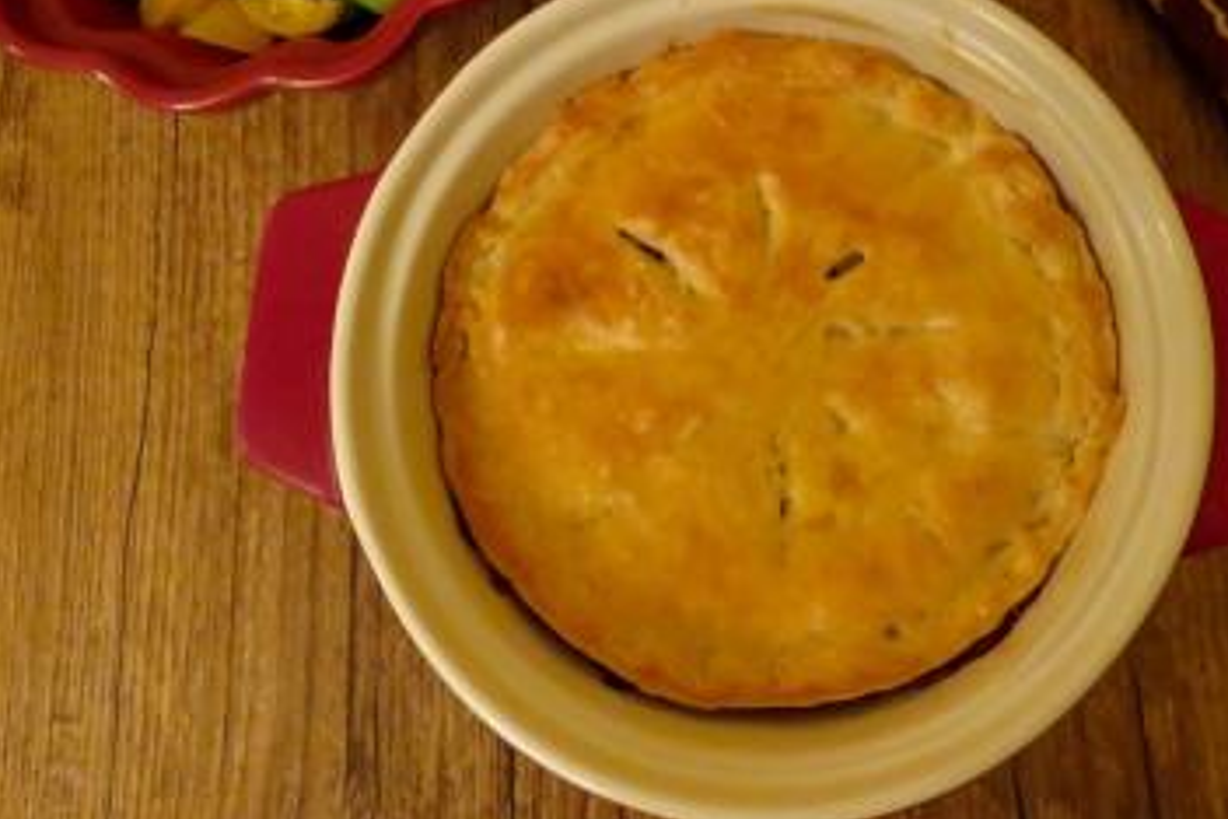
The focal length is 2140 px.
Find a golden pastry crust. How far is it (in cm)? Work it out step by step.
Position in the image: (771, 376)
Edge pixels: (442, 425), (1107, 327)
Apparent span = sqrt((1107 - 442)^2 + (425 - 327)^2) = 672 px
Actual span ≈ 16.0 cm
Depth = focal length * actual span / apparent span = 2140 * 16.0 / 672 = 51.0 cm
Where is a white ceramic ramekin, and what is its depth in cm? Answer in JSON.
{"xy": [767, 743], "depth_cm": 48.9}
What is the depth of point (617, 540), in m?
0.502
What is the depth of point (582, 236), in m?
0.521
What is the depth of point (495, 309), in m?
0.519
